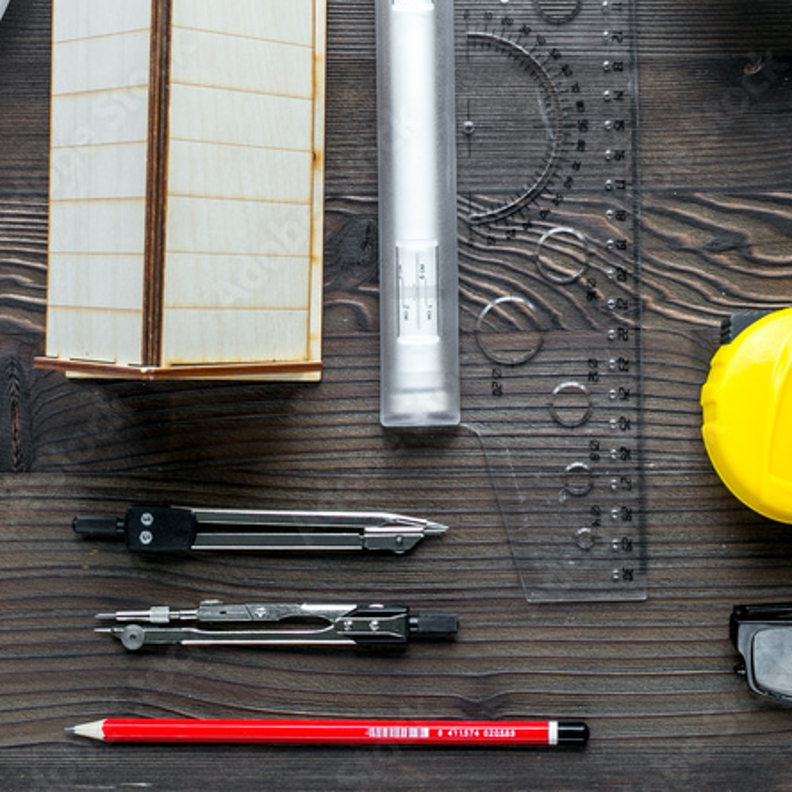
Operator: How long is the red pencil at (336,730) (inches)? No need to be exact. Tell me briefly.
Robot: Taking its longest dimension, the red pencil at (336,730) measures about 7 in.
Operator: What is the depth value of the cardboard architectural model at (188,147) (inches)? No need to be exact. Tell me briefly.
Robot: The distance from the camera to the cardboard architectural model at (188,147) is 16 in.
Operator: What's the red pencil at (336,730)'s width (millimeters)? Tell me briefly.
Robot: The real-world width of the red pencil at (336,730) is close to 7 mm.
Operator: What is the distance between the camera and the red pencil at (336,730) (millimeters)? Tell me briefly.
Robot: The camera sees the red pencil at (336,730) at a depth of 446 mm.
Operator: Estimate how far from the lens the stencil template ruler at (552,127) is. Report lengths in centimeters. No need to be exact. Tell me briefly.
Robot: From the viewpoint of this photo, the stencil template ruler at (552,127) is 46 cm away.
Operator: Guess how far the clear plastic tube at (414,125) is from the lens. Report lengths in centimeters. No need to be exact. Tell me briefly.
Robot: The depth of the clear plastic tube at (414,125) is 45 cm.
